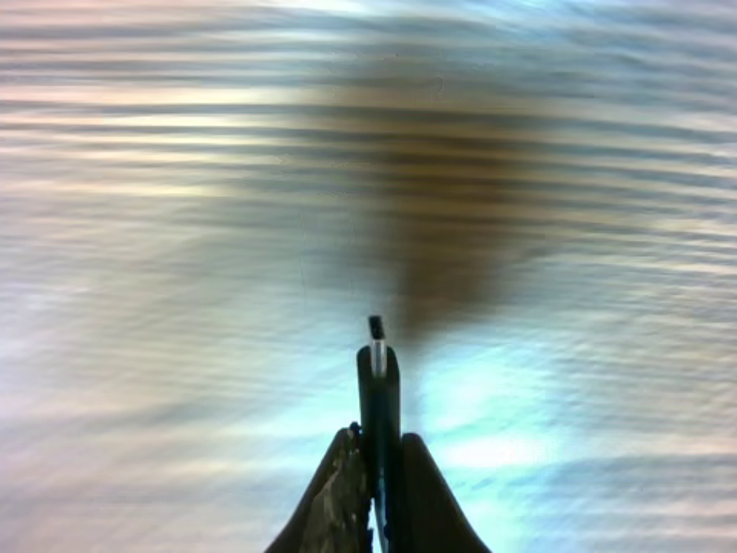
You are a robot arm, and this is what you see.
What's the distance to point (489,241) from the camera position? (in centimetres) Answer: Approximately 11.6 centimeters.
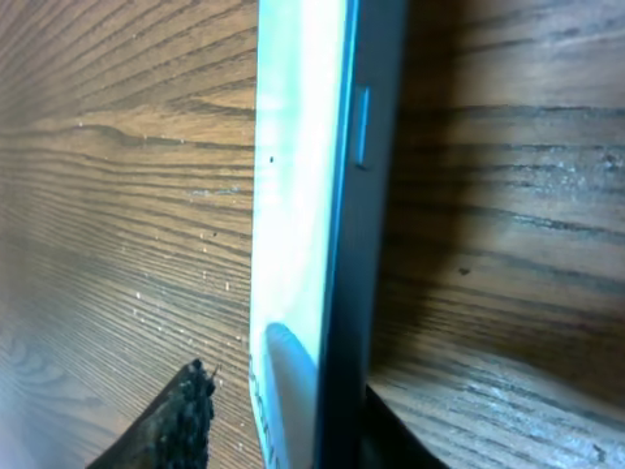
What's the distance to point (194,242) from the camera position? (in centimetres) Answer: Approximately 16.2 centimeters.
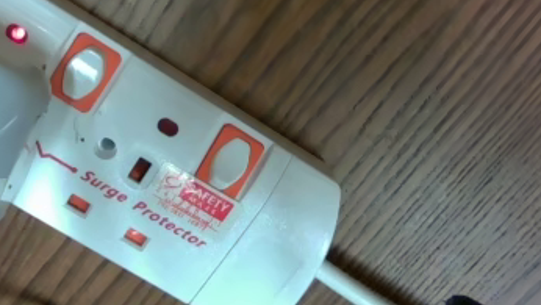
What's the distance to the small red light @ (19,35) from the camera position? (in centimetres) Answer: Approximately 14.3 centimeters.
